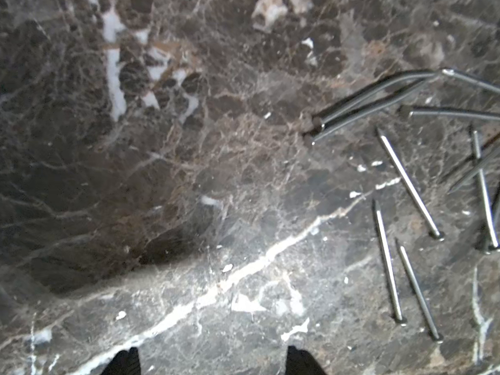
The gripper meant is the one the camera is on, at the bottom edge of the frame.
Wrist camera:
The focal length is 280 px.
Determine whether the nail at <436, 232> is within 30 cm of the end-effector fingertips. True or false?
true

